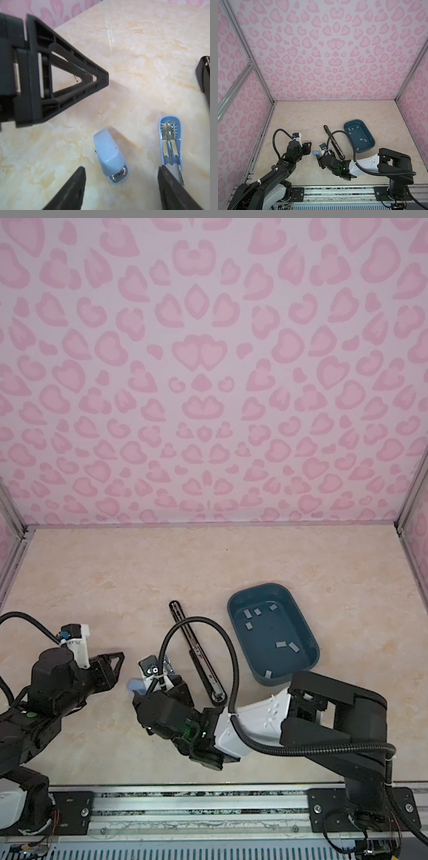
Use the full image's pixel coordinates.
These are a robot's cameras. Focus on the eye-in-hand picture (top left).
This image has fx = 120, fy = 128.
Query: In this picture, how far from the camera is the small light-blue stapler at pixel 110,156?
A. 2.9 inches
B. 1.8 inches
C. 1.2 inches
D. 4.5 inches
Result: D. 4.5 inches
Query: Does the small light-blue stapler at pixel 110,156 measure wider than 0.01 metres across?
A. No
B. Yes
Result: B. Yes
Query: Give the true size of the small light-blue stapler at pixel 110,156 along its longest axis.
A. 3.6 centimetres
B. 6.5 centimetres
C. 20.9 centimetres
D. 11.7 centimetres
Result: B. 6.5 centimetres
